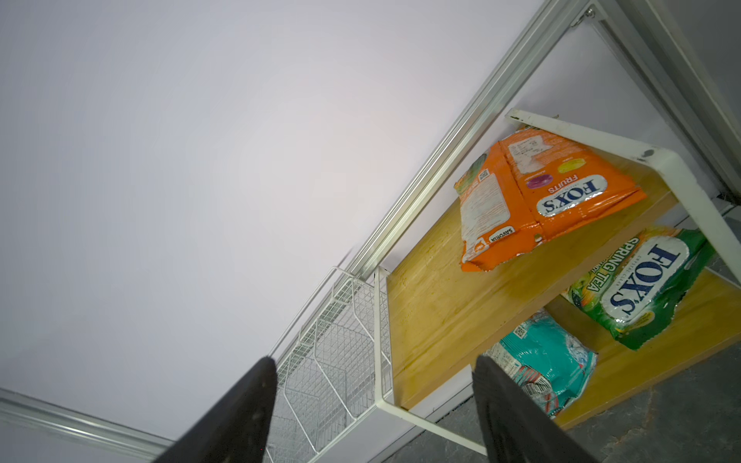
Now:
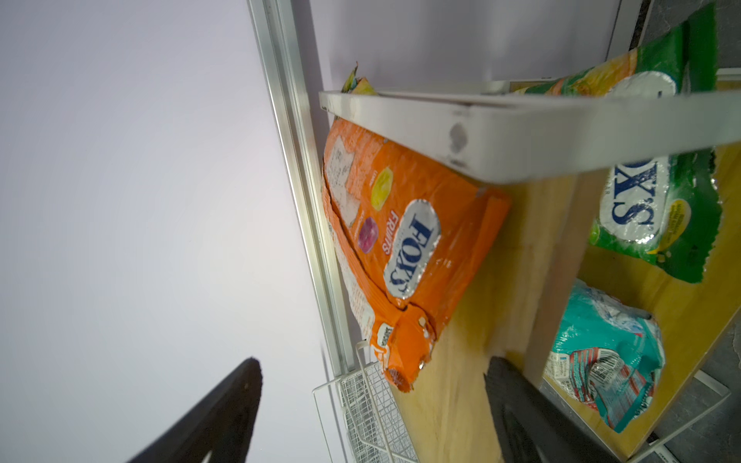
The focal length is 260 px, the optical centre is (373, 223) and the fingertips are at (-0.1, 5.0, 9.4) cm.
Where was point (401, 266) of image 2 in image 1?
[560, 199]
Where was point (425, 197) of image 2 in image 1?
[605, 176]
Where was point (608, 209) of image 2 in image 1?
[611, 293]
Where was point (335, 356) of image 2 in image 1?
[362, 260]
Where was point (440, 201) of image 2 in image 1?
[613, 180]
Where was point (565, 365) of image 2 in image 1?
[514, 370]
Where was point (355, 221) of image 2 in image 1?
[532, 173]
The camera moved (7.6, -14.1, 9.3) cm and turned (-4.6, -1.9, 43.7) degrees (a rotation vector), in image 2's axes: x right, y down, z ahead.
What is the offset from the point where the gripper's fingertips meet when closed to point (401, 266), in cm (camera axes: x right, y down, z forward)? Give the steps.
In image 1: (560, 199)
Lens distortion: small
With the camera's turn undone = (560, 199) rotated by (4.6, 1.9, -43.7) degrees = (498, 46)
Disparity in y = 46 − 266 = -220 px
Pixels from centre = 46 − 223 = -177 px
Depth = (focal length × move down − pixels from centre × move ahead) ÷ disparity = (260 × (-14.1) − (-177) × 9.3) ÷ (-220) = (-3666 − (-1646.1)) ÷ (-220) = -2019.9 ÷ (-220) = 9.2 cm
Right of the camera = (x − centre x) × depth ÷ focal length = (401 − 373) × 9.2 ÷ 260 = 1.0 cm
Down from the camera = (y − centre y) × depth ÷ focal length = (266 − 223) × 9.2 ÷ 260 = 1.5 cm
From the fingertips = (right, down, depth) − fingertips = (1.0, 1.5, 9.2) − (-0.1, 5.0, 9.4) = (1.1, -3.5, -0.2) cm
Would closing now pinch that exact spot? no
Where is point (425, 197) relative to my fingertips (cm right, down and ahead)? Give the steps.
In image 1: (605, 176)
Lens distortion: small
With the camera's turn undone = (605, 176) rotated by (4.6, 1.9, -43.7) degrees = (518, -8)
Disparity in y = -8 − 197 = -205 px
Pixels from centre = -8 − 223 = -231 px
Depth = (focal length × move down − pixels from centre × move ahead) ÷ disparity = (260 × (-14.1) − (-231) × 9.3) ÷ (-205) = (-3666 − (-2148.3)) ÷ (-205) = -1517.7 ÷ (-205) = 7.4 cm
Right of the camera = (x − centre x) × depth ÷ focal length = (425 − 373) × 7.4 ÷ 260 = 1.5 cm
Down from the camera = (y − centre y) × depth ÷ focal length = (197 − 223) × 7.4 ÷ 260 = -0.7 cm
From the fingertips = (right, down, depth) − fingertips = (1.5, -0.7, 7.4) − (-0.1, 5.0, 9.4) = (1.6, -5.7, -2.0) cm
Would closing now pinch that exact spot? no
